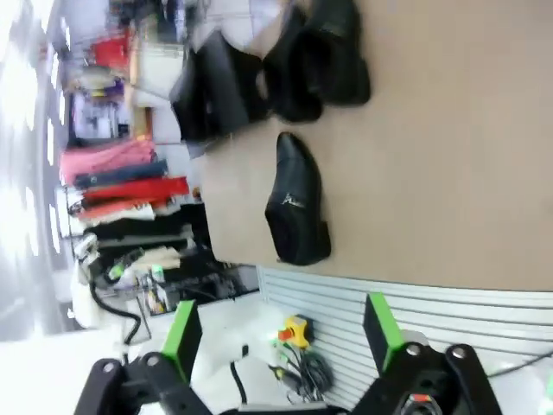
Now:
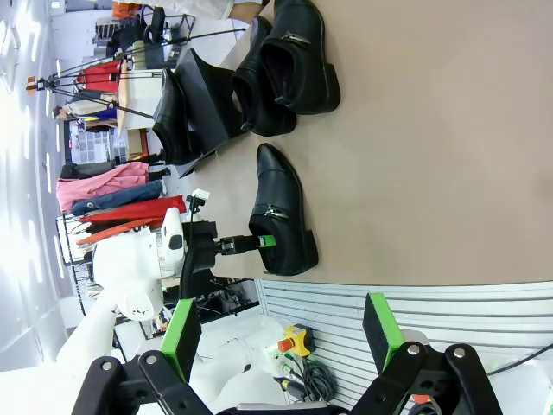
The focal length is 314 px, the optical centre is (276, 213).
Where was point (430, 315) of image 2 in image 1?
[435, 314]
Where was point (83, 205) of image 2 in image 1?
[86, 179]
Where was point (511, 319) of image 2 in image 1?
[514, 325]
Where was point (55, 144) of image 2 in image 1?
[60, 117]
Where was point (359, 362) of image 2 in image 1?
[358, 356]
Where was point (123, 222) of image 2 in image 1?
[126, 200]
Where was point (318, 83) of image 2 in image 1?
[351, 77]
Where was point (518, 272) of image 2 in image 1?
[530, 279]
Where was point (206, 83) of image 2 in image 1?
[229, 66]
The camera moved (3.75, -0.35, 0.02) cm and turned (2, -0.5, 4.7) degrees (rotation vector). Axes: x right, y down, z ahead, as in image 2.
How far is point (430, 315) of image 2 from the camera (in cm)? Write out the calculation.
Match in image 1: (435, 314)
Lens distortion: too large to triangulate
Estimated depth: about 54.5 cm
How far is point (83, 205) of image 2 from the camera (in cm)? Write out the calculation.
Match in image 1: (86, 179)
Lens distortion: too large to triangulate
Estimated depth: about 172.2 cm
